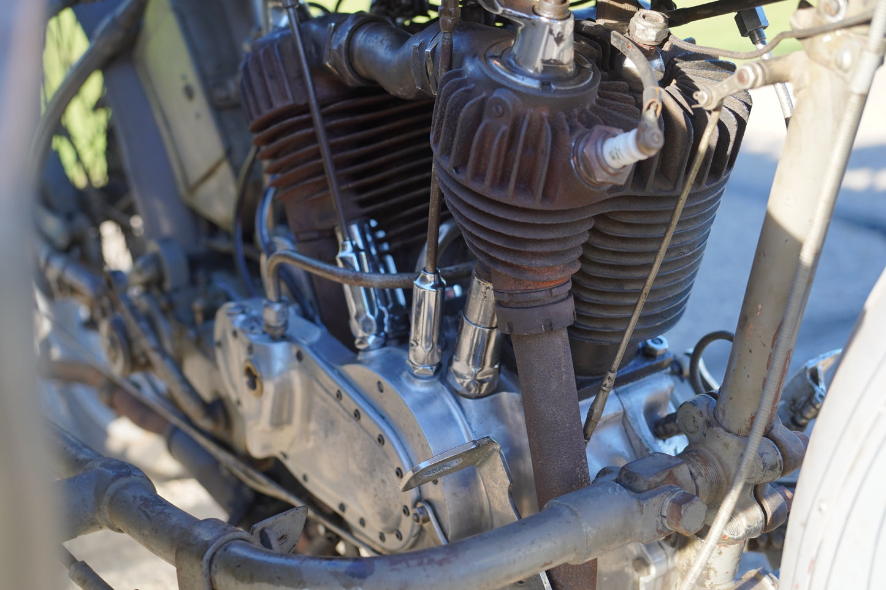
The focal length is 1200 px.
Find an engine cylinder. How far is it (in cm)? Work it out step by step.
Position in the image: (649, 219)
Endpoints: (588, 373), (726, 62)
Size in the image = √((726 - 588)² + (373 - 62)²) = 340 px
Real size ≈ 18.4 cm
Depth = focal length · real size / size in the image = 1200 · 18.4 / 340 = 64.9 cm
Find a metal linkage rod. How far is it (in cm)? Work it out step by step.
Position in the image: (649, 280)
Endpoints: (585, 442), (718, 107)
Size in the image = √((718 - 585)² + (442 - 107)²) = 360 px
Real size ≈ 19.1 cm
Depth = focal length · real size / size in the image = 1200 · 19.1 / 360 = 63.7 cm
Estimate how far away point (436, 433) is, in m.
0.694
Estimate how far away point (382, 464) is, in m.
0.743
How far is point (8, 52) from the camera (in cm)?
45.6
